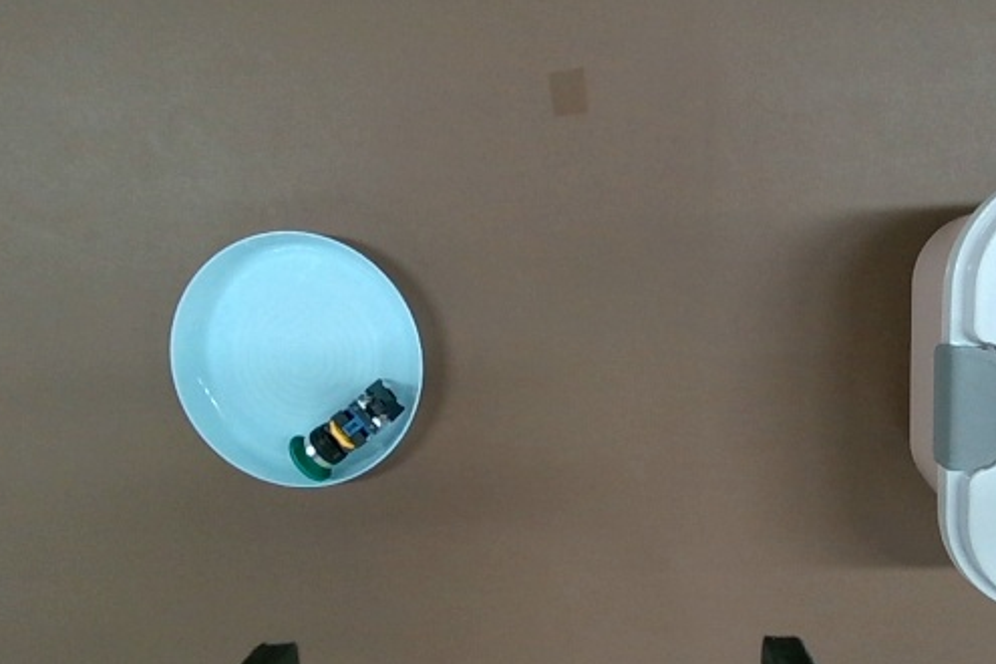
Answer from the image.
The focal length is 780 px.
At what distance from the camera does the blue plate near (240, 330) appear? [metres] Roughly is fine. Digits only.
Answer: 0.56
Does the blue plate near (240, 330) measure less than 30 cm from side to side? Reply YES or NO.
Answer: YES.
